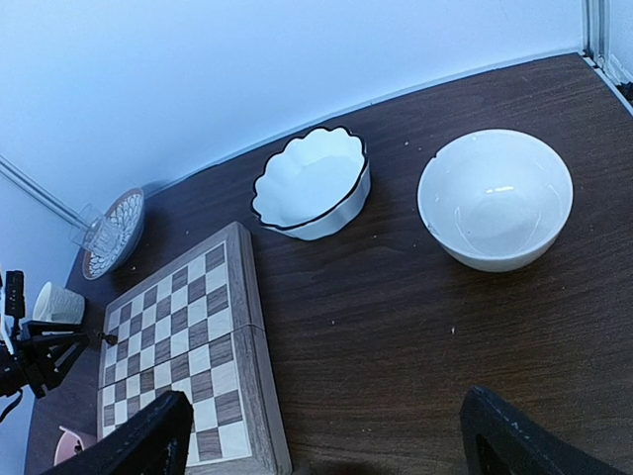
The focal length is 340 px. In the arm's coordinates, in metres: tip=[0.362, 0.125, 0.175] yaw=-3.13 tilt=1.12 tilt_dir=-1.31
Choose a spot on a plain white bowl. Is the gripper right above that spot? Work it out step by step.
Plain white bowl: pixel (496, 192)
Going straight down, the gripper lands at: (431, 429)
Offset right in the image ≈ 0.093 m
Offset up in the image ≈ 0.168 m
Image right, in the arm's axes = (cos(yaw), sin(yaw)) = (cos(-3.13), sin(-3.13)) = (-1.000, -0.012)
Image up, in the arm's axes = (-sin(yaw), cos(yaw)) = (0.012, -1.000)
Move = offset right * image right + offset up * image up = 0.093 * (-1.000, -0.012) + 0.168 * (0.012, -1.000) = (-0.091, -0.169) m
New position = tip + move = (0.362, 0.125) + (-0.091, -0.169) = (0.271, -0.044) m
Length of the move = sqrt((-0.091)^2 + (-0.169)^2) = 0.192 m
Lined up (within 0.02 m)? 0.192 >= 0.02, so no
